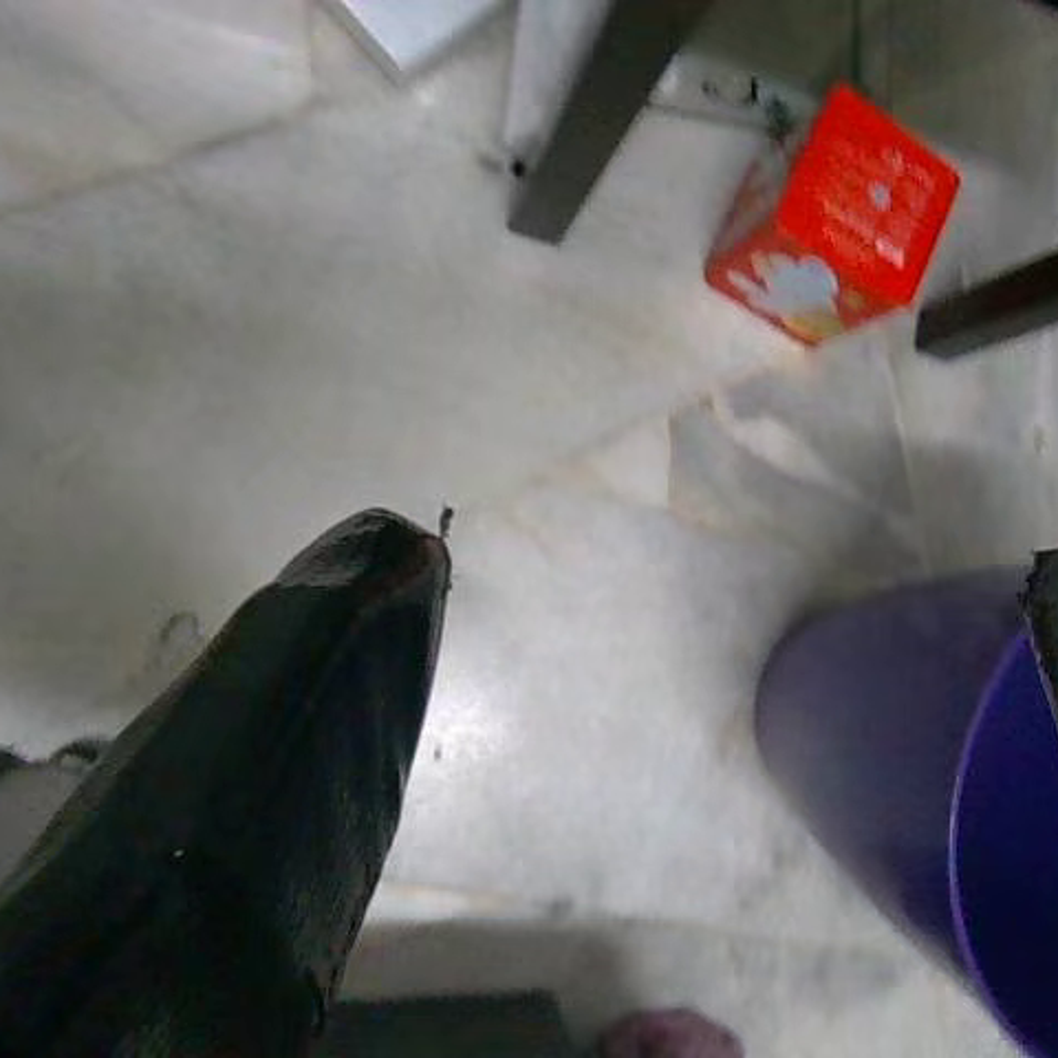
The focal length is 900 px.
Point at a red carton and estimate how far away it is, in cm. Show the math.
Pixel: (834, 212)
Edges: (771, 324), (902, 128)
Size in pixels = sqrt((902 - 771)**2 + (324 - 128)**2) = 236 px
True size ~ 15.5 cm
Depth = focal length * true size / size in pixels = 900 * 15.5 / 236 = 59.1 cm
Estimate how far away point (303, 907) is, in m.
0.067
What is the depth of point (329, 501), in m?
0.580
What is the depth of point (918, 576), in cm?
72.7
